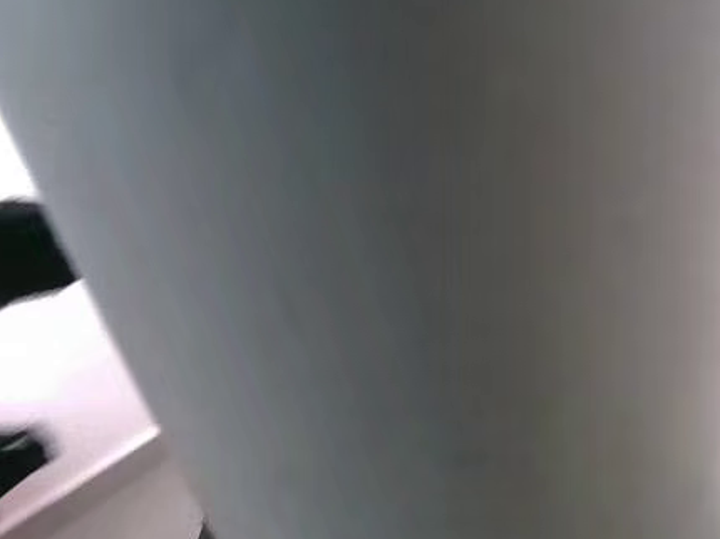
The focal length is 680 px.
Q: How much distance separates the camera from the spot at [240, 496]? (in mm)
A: 58 mm
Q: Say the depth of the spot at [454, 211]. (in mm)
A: 46 mm
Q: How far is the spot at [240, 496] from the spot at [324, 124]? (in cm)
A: 3.2 cm
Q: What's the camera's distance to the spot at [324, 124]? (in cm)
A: 4.4 cm
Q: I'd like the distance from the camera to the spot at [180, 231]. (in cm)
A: 4.9 cm
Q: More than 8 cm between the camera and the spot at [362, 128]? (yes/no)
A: no
